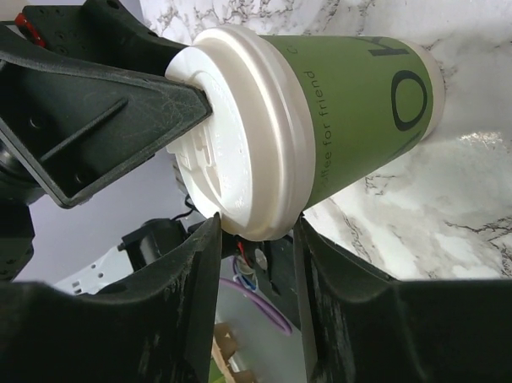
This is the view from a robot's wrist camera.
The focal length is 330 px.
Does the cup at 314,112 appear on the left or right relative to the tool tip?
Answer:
right
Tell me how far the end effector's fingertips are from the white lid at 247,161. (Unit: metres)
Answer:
0.049m
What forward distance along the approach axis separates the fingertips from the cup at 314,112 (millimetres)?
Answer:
8mm
